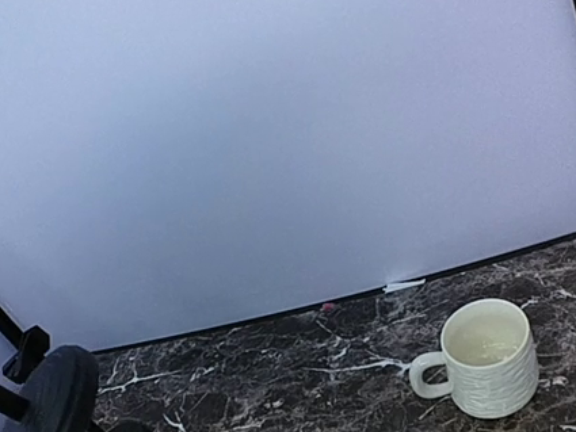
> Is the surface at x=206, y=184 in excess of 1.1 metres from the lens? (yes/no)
No
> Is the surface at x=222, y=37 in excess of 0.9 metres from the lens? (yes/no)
No
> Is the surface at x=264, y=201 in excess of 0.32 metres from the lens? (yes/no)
Yes
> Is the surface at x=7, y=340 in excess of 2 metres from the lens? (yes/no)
No
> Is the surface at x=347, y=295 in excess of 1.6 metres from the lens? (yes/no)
No
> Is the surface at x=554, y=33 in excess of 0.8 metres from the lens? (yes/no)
No
